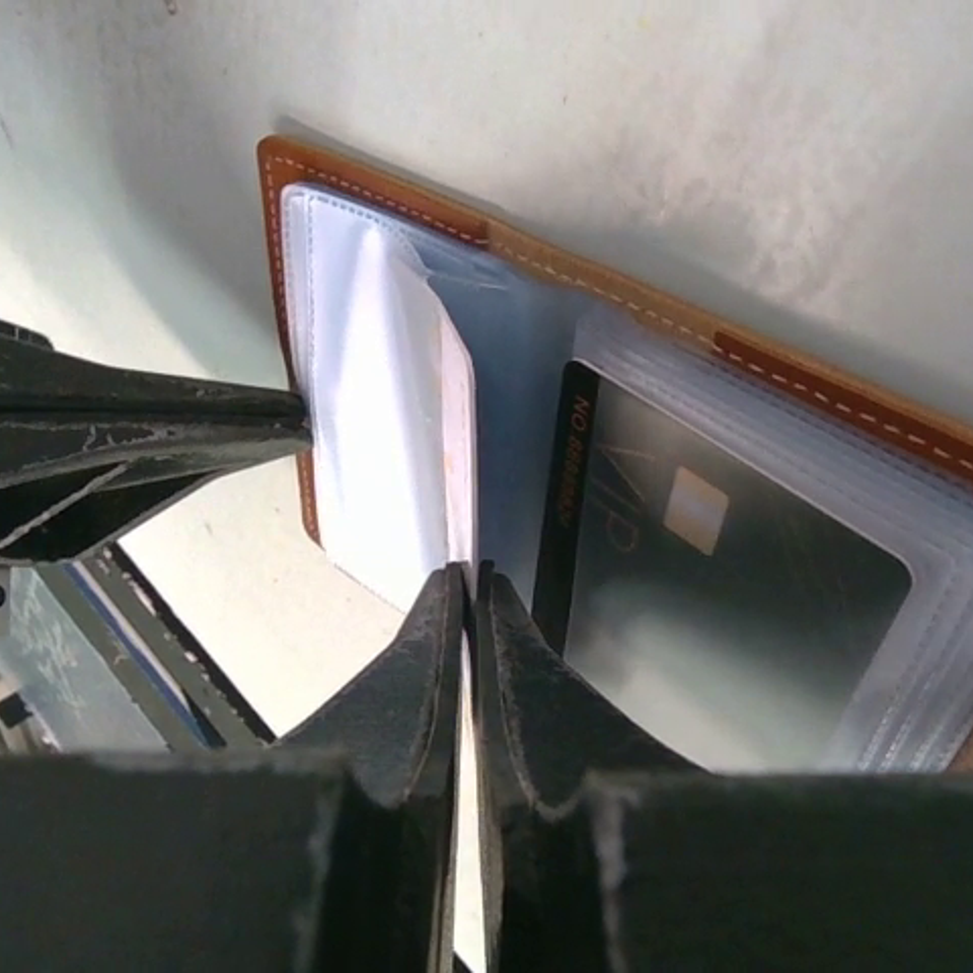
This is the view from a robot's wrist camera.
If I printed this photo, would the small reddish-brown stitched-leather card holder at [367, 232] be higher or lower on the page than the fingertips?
higher
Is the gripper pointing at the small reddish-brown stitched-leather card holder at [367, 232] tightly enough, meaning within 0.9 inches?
no
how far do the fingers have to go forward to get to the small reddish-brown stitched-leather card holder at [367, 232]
about 50 millimetres
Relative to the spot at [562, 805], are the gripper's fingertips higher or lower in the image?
higher
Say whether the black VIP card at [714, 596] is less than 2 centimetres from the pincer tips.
no
